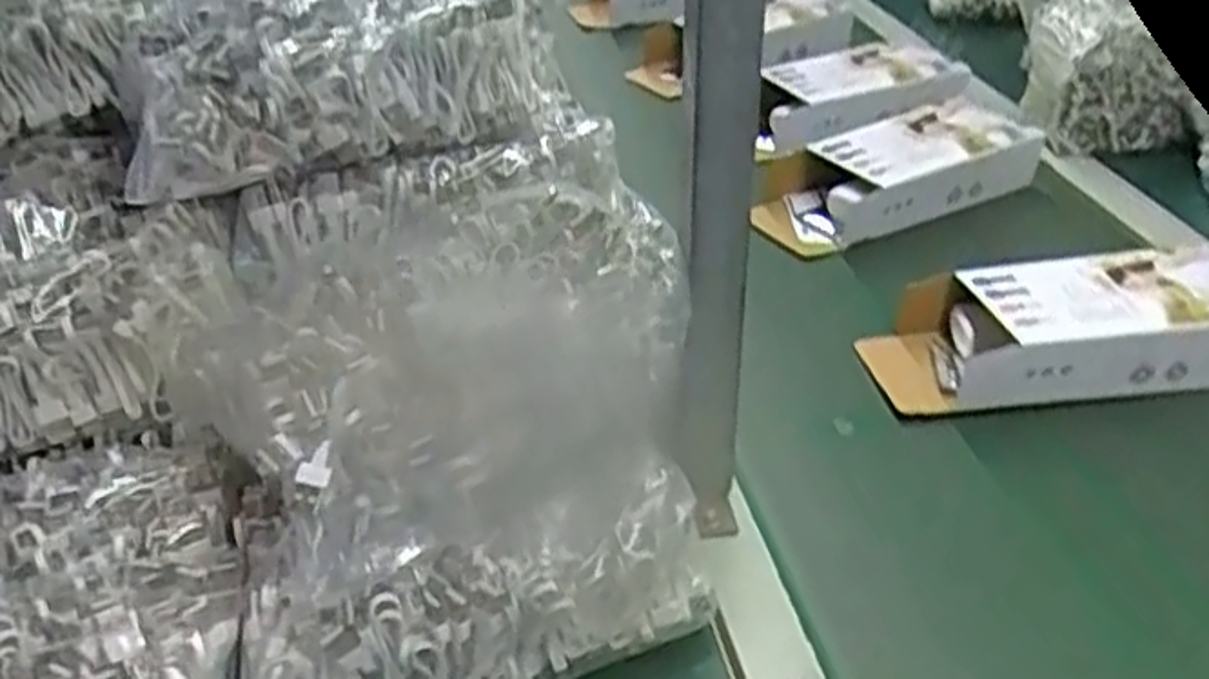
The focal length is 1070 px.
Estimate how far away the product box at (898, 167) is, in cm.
92.5
